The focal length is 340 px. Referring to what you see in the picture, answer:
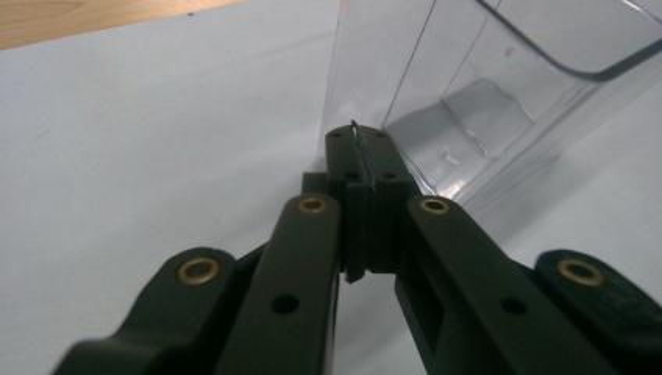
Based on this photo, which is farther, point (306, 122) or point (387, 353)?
point (306, 122)

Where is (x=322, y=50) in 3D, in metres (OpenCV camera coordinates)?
(-0.005, -0.078, 0.193)

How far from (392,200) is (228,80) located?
12.2 cm

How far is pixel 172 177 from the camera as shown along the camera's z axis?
0.140m

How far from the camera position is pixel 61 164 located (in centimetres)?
13.6

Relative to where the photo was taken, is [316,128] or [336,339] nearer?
[336,339]

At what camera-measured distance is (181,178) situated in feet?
0.461

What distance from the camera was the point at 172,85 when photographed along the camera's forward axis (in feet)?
0.538

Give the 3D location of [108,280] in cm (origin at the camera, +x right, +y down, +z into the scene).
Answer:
(-7.8, 3.2, 11.7)

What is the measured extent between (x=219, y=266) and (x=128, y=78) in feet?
0.464

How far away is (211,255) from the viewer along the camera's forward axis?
0.219 ft

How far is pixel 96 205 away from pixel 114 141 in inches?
1.20

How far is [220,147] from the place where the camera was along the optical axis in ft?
0.495

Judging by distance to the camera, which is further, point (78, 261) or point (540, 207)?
point (540, 207)

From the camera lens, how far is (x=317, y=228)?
0.237 feet

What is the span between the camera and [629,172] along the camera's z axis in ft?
0.585

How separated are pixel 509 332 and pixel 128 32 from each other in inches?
8.35

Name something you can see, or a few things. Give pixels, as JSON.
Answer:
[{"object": "organizer", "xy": [483, 94]}]
